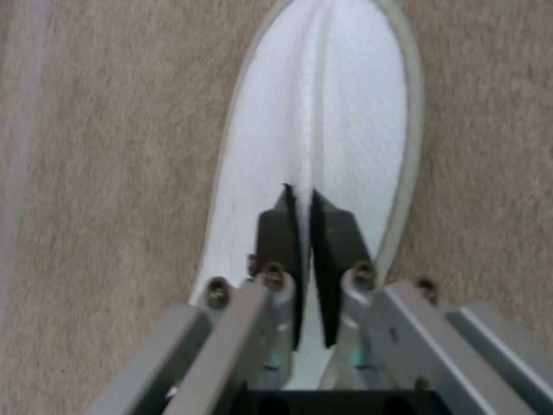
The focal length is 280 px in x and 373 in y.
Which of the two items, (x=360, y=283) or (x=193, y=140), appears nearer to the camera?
(x=360, y=283)

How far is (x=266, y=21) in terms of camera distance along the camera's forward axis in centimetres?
17.9

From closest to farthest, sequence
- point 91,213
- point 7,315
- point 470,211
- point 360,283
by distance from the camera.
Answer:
point 360,283, point 470,211, point 91,213, point 7,315

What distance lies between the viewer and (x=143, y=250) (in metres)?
0.216

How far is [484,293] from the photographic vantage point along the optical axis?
0.395 ft

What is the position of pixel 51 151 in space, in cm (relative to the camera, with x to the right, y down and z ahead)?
(-24.4, -4.5, 30.1)

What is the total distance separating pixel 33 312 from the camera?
11.00 inches

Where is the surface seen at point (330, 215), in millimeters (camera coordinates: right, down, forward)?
(21, 3, 110)

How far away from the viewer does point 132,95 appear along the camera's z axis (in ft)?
0.802

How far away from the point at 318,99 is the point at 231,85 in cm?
7.6

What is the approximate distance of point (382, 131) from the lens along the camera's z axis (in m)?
0.138

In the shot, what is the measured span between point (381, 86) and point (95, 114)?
261 millimetres

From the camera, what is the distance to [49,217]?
287 mm

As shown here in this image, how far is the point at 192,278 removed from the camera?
7.49 inches

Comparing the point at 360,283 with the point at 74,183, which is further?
the point at 74,183

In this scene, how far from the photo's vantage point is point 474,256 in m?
0.123

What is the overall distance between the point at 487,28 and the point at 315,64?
0.264 ft

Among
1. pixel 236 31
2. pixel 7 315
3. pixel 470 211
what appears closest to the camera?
pixel 470 211

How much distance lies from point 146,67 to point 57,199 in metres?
0.147

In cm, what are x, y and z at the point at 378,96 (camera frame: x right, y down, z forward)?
(5.1, -4.2, 14.0)

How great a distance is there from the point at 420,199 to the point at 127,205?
21.6cm

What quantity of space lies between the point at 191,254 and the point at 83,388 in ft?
0.456

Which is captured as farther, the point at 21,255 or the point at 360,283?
the point at 21,255
